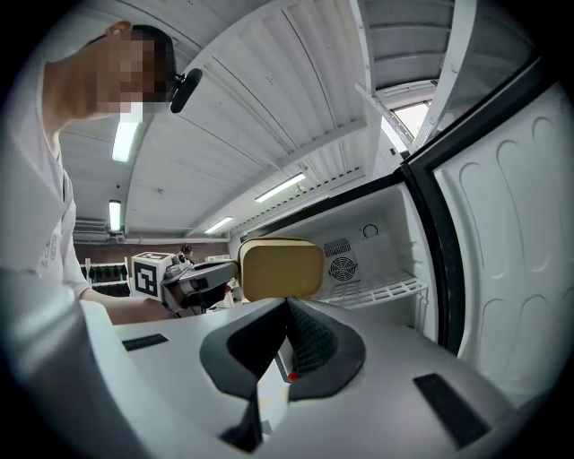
- the container @ 279,267 camera depth: 0.21 m
- the point at 188,279 distance from lens: 0.19 m
- the point at 242,180 depth beyond the point at 321,241: 2.19 m
- the point at 206,237 distance from lens: 4.34 m
- true distance the point at 321,241 to the point at 287,168: 2.28 m
